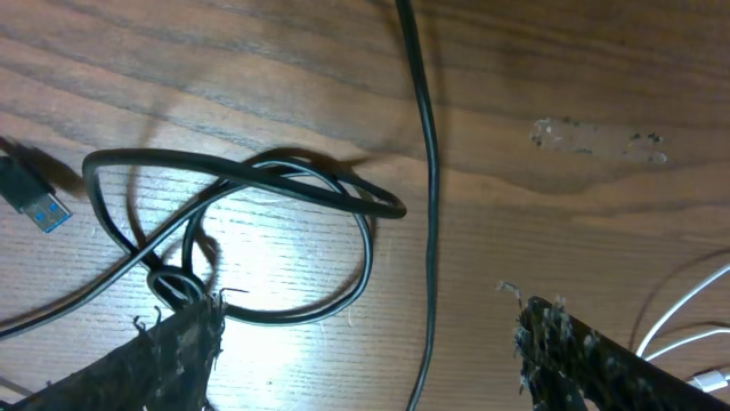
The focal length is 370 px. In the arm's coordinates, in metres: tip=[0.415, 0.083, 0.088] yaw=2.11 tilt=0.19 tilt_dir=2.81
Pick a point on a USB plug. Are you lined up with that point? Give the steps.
USB plug: at (26, 190)
Where the gripper would land: (334, 214)
Offset right in the picture ≈ -0.128 m
Offset up in the picture ≈ 0.022 m
Picture right, in the arm's axes = (cos(yaw), sin(yaw)) = (cos(2.11), sin(2.11)) = (-0.513, 0.858)
Picture up, in the arm's axes = (-sin(yaw), cos(yaw)) = (-0.858, -0.513)
Move = offset right · picture right + offset up · picture up = -0.128 · (-0.513, 0.858) + 0.022 · (-0.858, -0.513) = (0.047, -0.121) m
New position = tip + move = (0.415, 0.083) + (0.047, -0.121) = (0.462, -0.038) m
Length of the move = √(0.047² + (-0.121)²) = 0.130 m
Lined up (within 0.02 m)? 0.130 ≥ 0.02, so no
